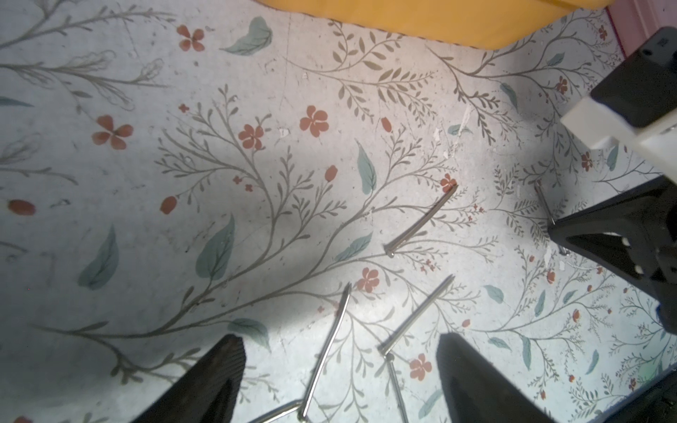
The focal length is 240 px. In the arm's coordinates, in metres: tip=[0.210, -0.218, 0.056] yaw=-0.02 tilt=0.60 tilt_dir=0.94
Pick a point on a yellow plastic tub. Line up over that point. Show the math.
Yellow plastic tub: at (483, 24)
Where the gripper would land: (310, 307)
Error right in the picture ≈ 0.100 m
Error up in the picture ≈ 0.157 m
Picture right, in the arm's axes = (cos(yaw), sin(yaw)) = (cos(-0.02), sin(-0.02)) = (1.000, -0.020)
Picture up, in the arm's axes = (-sin(yaw), cos(yaw)) = (0.020, 1.000)
Move = error right * picture right + error up * picture up = 0.100 * (1.000, -0.020) + 0.157 * (0.020, 1.000) = (0.103, 0.155) m
New position = tip + move = (0.210, -0.218) + (0.103, 0.155) = (0.313, -0.063) m
Distance to move = sqrt(0.103^2 + 0.155^2) = 0.186 m
Lined up to begin with (within 0.02 m)? 0.186 >= 0.02, so no
